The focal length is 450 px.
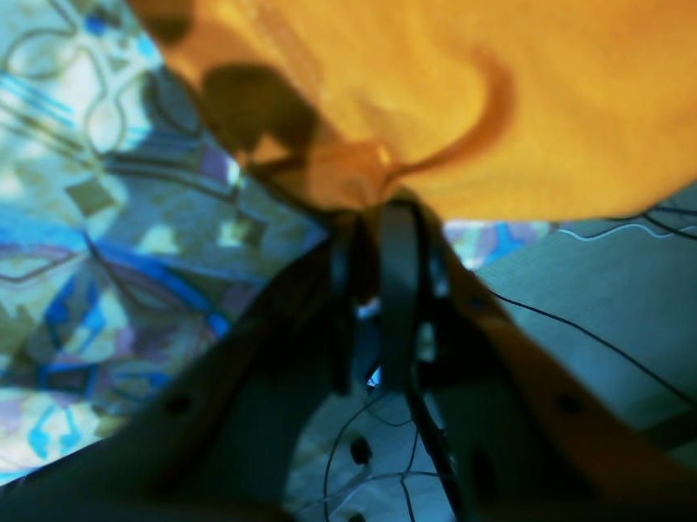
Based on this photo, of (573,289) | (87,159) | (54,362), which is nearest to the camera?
(87,159)

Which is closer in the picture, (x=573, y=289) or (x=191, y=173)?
(x=191, y=173)

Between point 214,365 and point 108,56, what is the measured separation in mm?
60

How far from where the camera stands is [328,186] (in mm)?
96

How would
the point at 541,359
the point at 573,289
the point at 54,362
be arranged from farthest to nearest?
the point at 573,289 > the point at 54,362 > the point at 541,359

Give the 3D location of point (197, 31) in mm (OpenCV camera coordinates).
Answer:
(-28, -42, 84)

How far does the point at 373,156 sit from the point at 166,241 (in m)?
0.052

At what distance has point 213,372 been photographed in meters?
0.072

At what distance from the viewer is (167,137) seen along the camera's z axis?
9.4 cm

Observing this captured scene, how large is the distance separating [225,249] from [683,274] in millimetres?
1460

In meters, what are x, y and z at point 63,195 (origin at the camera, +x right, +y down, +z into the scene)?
(-0.059, -0.014, 0.098)

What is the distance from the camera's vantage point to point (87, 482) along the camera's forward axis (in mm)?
55

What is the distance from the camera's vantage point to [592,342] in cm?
127.3

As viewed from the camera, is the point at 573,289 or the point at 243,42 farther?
the point at 573,289

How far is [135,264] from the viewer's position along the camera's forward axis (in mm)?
108

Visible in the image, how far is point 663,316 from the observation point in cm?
126.3

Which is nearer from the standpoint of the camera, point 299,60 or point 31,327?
point 299,60

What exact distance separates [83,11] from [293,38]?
0.036 m

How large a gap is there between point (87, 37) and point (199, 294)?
0.194 feet

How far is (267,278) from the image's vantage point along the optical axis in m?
0.116

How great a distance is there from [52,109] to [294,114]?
4.5cm

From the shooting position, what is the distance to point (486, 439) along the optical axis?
2.95 inches

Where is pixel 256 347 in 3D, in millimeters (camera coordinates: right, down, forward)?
(-15, 15, 77)
